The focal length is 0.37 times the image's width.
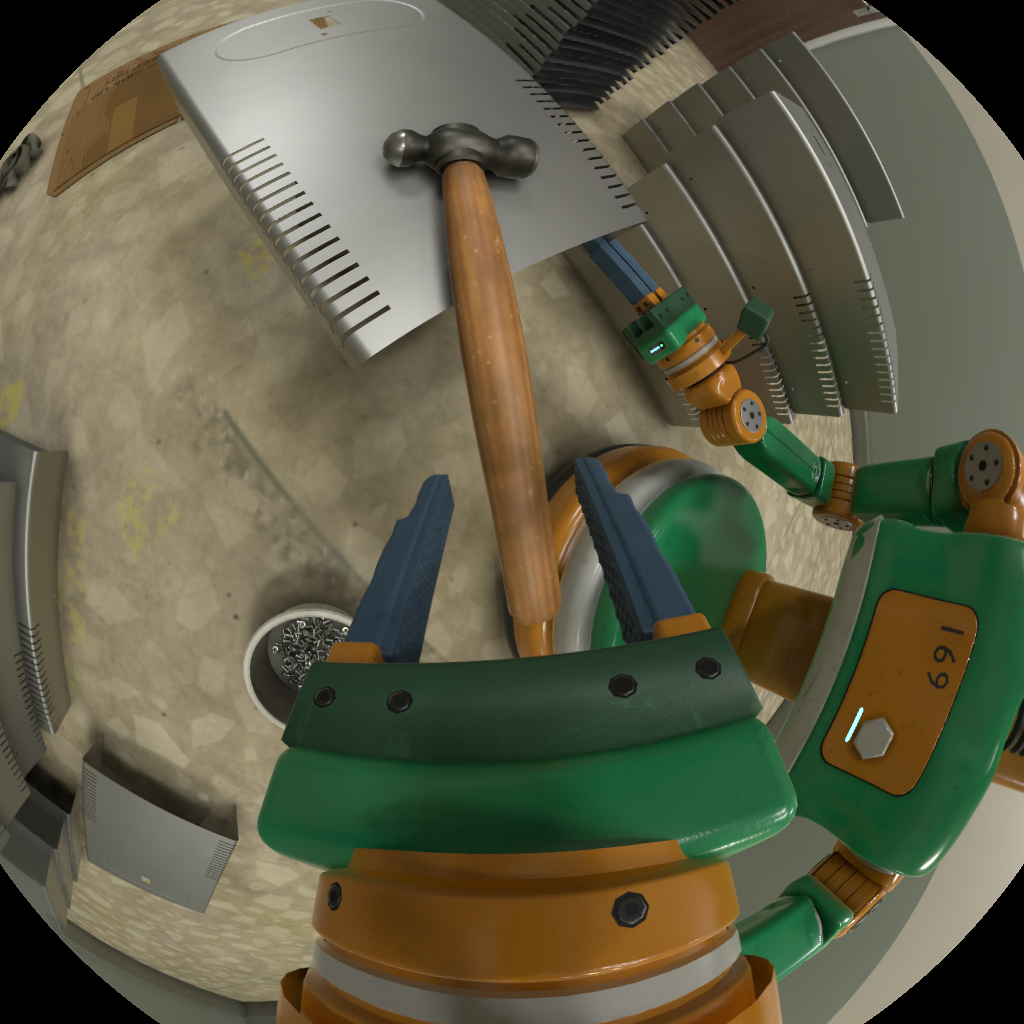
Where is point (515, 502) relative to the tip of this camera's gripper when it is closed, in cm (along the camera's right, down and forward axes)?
(0.1, 0.9, 0.9)

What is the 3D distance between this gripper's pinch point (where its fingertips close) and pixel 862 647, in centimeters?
27.4

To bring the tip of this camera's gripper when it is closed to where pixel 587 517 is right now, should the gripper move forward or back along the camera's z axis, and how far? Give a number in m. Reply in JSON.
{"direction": "back", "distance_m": 0.025}

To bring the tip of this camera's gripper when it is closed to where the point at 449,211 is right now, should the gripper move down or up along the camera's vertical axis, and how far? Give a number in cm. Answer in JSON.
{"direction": "up", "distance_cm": 13.8}

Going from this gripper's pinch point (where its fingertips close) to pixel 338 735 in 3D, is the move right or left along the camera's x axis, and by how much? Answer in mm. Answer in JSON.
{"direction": "left", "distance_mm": 29}

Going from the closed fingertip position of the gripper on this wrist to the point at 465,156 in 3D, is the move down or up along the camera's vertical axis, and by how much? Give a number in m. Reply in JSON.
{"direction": "up", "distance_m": 0.175}

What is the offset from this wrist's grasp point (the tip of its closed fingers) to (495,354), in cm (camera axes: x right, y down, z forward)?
(-0.8, -5.8, -0.8)

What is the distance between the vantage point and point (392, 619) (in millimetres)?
88

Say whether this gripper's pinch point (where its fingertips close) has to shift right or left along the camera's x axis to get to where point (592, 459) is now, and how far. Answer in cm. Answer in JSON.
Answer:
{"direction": "right", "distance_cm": 3.4}

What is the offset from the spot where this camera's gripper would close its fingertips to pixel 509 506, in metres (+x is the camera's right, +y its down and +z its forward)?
(-0.002, 0.011, 0.010)

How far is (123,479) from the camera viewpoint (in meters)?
0.26

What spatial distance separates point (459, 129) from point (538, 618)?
27.5 cm

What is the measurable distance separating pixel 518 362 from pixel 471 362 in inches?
0.86

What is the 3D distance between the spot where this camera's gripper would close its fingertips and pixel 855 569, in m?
0.27

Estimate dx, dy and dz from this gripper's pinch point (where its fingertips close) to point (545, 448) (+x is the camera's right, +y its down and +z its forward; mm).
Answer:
(46, -74, 342)

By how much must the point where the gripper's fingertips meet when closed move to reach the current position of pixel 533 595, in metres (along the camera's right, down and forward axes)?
(0.011, 0.056, 0.021)

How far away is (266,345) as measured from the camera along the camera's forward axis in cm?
33.0

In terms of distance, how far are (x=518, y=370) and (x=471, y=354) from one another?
0.02 m

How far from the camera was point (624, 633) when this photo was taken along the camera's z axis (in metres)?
0.09

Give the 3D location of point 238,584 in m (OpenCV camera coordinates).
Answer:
(-0.317, 0.084, 0.349)
